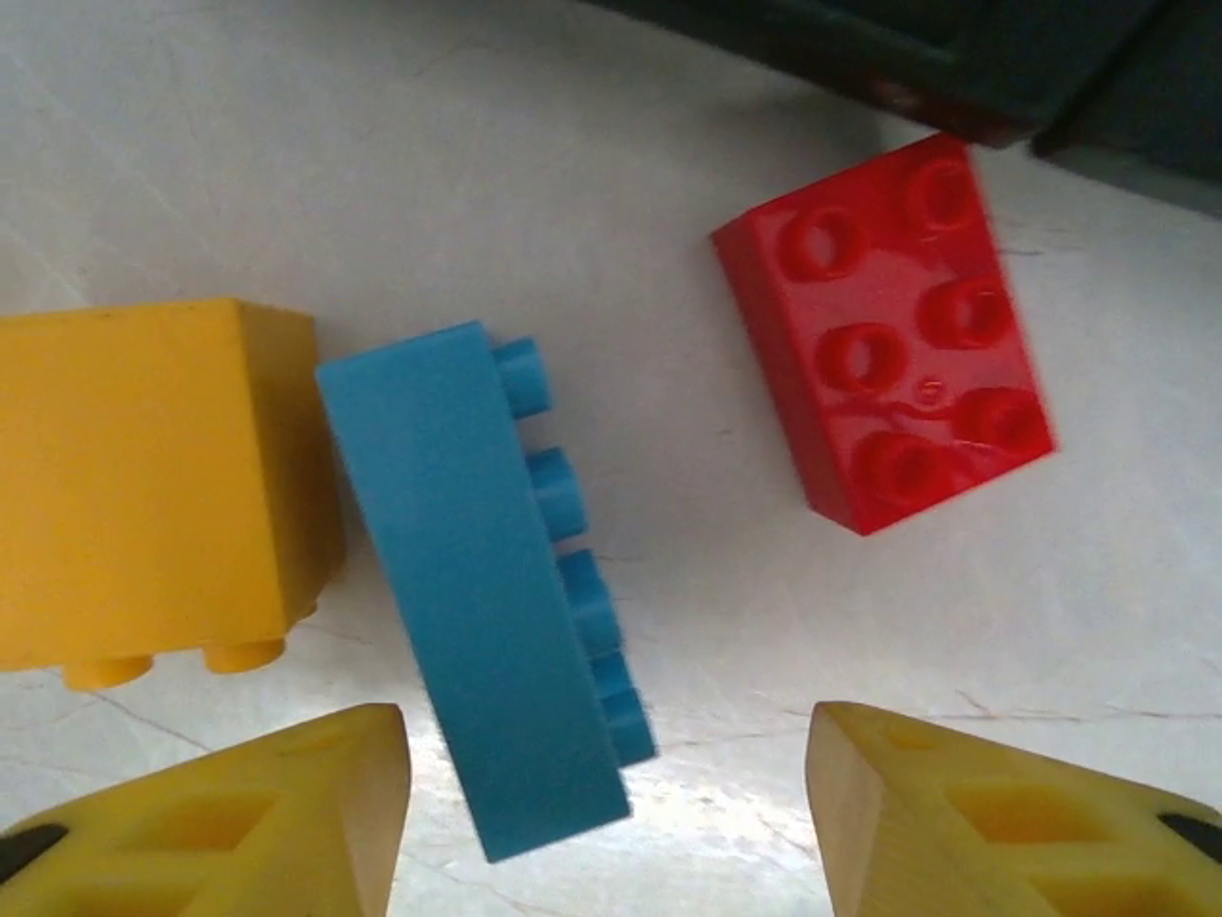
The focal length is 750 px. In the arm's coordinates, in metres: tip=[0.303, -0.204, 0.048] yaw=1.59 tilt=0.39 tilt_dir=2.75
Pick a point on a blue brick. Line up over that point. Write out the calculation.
Blue brick: at (487, 593)
Going straight down, the gripper lands at: (606, 744)
Gap right in the picture ≈ -0.014 m
Gap up in the picture ≈ 0.020 m
Picture right, in the arm's axes = (cos(yaw), sin(yaw)) = (cos(1.59), sin(1.59)) = (-0.019, 1.000)
Picture up, in the arm's axes = (-sin(yaw), cos(yaw)) = (-1.000, -0.019)
Move = gap right · picture right + gap up · picture up = -0.014 · (-0.019, 1.000) + 0.020 · (-1.000, -0.019) = (-0.020, -0.014) m
Target = tip + move = (0.303, -0.204) + (-0.020, -0.014) = (0.283, -0.218) m
Distance to move = √((-0.020)² + (-0.014)²) = 0.024 m
Lined up before moving (within 0.02 m)? 0.024 ≥ 0.02, so no
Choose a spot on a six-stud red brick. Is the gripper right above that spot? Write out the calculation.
Six-stud red brick: at (883, 335)
Going straight down, the gripper lands at: (606, 744)
Gap right in the picture ≈ 0.039 m
Gap up in the picture ≈ 0.050 m
Picture right, in the arm's axes = (cos(yaw), sin(yaw)) = (cos(1.59), sin(1.59)) = (-0.019, 1.000)
Picture up, in the arm's axes = (-sin(yaw), cos(yaw)) = (-1.000, -0.019)
Move = gap right · picture right + gap up · picture up = 0.039 · (-0.019, 1.000) + 0.050 · (-1.000, -0.019) = (-0.051, 0.038) m
Target = tip + move = (0.303, -0.204) + (-0.051, 0.038) = (0.252, -0.166) m
Distance to move = √((-0.051)² + 0.038²) = 0.064 m
Lined up (within 0.02 m)? 0.064 ≥ 0.02, so no
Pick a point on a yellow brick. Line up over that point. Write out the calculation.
Yellow brick: at (134, 478)
Going straight down, the gripper lands at: (606, 744)
Gap right in the picture ≈ -0.051 m
Gap up in the picture ≈ 0.035 m
Picture right, in the arm's axes = (cos(yaw), sin(yaw)) = (cos(1.59), sin(1.59)) = (-0.019, 1.000)
Picture up, in the arm's axes = (-sin(yaw), cos(yaw)) = (-1.000, -0.019)
Move = gap right · picture right + gap up · picture up = -0.051 · (-0.019, 1.000) + 0.035 · (-1.000, -0.019) = (-0.034, -0.052) m
Target = tip + move = (0.303, -0.204) + (-0.034, -0.052) = (0.269, -0.256) m
Distance to move = √((-0.034)² + (-0.052)²) = 0.062 m
Lined up before moving (within 0.02 m)? 0.062 ≥ 0.02, so no
